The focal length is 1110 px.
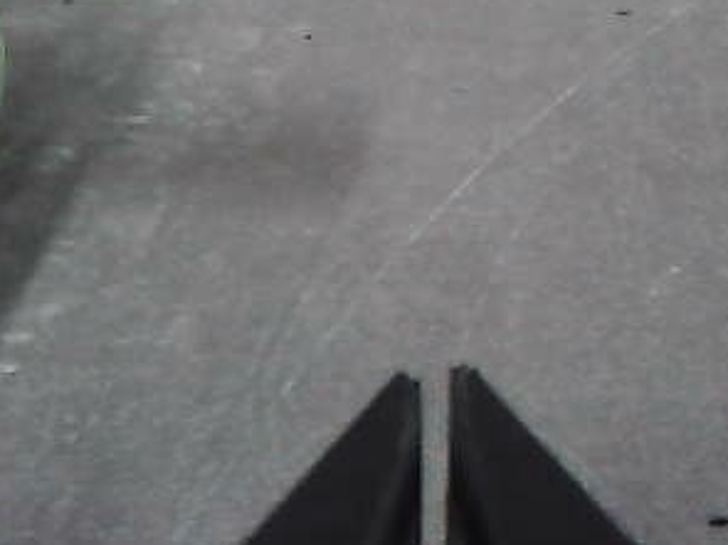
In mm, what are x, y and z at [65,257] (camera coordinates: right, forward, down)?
(-85, 326, -5)

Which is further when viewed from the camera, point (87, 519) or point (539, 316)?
point (539, 316)

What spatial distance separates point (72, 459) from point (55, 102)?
162 mm

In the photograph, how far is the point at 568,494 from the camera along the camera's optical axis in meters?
0.095

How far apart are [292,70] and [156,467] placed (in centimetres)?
18.2

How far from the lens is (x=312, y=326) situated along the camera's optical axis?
30.2 cm

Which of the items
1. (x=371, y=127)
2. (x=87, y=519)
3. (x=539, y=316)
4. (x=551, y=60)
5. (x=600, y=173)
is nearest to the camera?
(x=87, y=519)

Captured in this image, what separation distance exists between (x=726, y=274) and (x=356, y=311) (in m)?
0.106

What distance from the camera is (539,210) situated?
0.338 metres

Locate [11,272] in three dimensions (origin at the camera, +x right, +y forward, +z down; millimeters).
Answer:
(-99, 322, -1)

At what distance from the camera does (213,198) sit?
13.65 inches

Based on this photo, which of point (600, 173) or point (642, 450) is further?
point (600, 173)

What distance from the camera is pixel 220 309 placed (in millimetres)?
308

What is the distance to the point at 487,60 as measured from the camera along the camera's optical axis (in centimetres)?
40.8

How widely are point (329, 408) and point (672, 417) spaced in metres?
0.084

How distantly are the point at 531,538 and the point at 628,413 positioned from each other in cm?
19.6

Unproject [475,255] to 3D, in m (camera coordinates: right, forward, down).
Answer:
(0.032, 0.323, -0.005)

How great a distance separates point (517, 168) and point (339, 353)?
0.098 meters

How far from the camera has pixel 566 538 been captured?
0.087 meters

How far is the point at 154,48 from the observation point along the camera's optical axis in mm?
418

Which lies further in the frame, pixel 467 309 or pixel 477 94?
pixel 477 94

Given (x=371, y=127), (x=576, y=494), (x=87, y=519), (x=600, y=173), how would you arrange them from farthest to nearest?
(x=371, y=127), (x=600, y=173), (x=87, y=519), (x=576, y=494)

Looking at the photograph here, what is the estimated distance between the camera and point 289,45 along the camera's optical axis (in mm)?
418
